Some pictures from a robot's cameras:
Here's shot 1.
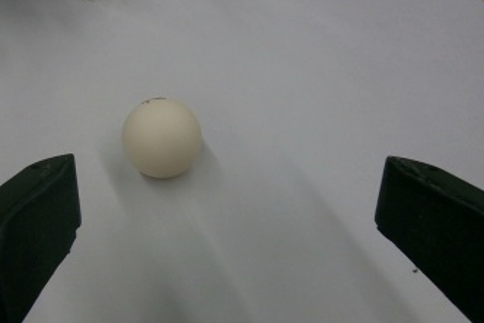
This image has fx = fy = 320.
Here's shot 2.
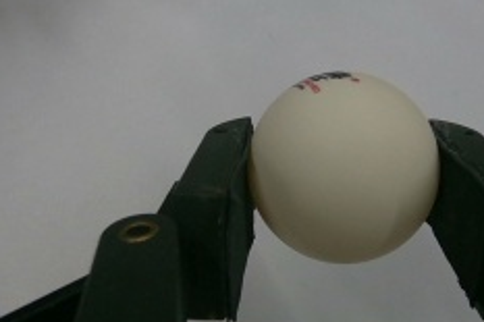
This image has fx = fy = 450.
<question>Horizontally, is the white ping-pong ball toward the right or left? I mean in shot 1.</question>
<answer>Left.</answer>
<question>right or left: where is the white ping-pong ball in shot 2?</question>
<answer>Right.</answer>
